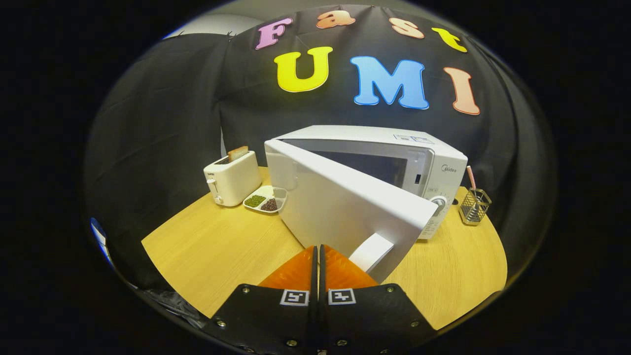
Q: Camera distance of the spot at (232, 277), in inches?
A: 9.8 in
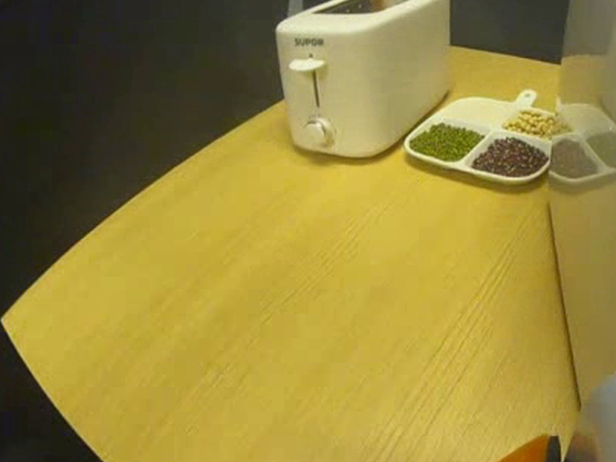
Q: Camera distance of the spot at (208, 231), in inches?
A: 19.0 in
